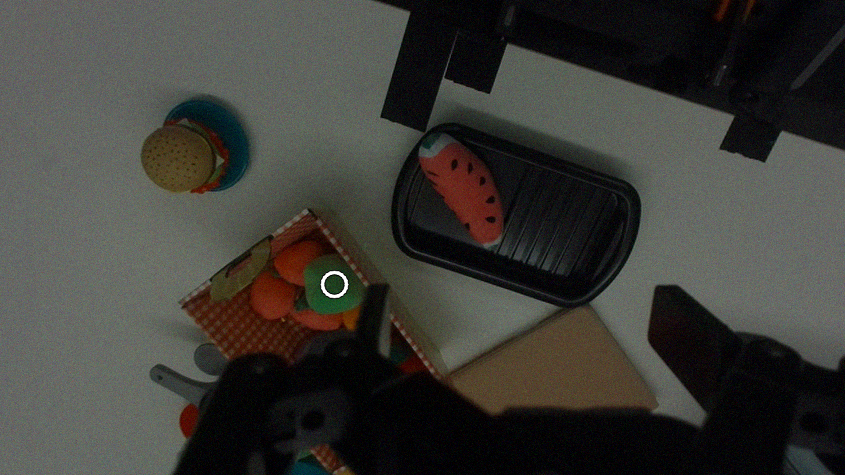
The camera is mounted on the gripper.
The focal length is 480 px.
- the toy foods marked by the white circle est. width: 2.2 inches
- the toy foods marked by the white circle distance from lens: 19.0 inches
